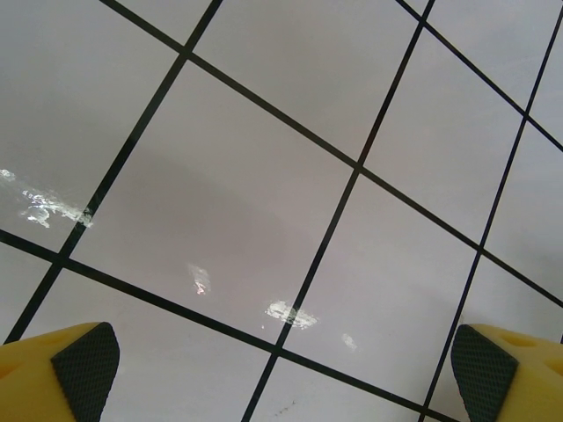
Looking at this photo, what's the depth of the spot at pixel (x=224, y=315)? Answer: About 15 centimeters.
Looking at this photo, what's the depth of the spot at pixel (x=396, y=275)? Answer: About 19 centimeters.
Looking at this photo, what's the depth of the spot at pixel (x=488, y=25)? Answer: About 22 centimeters.
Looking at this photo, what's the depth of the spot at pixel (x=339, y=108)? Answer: About 18 centimeters.
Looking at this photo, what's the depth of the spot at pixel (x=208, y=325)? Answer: About 15 centimeters.
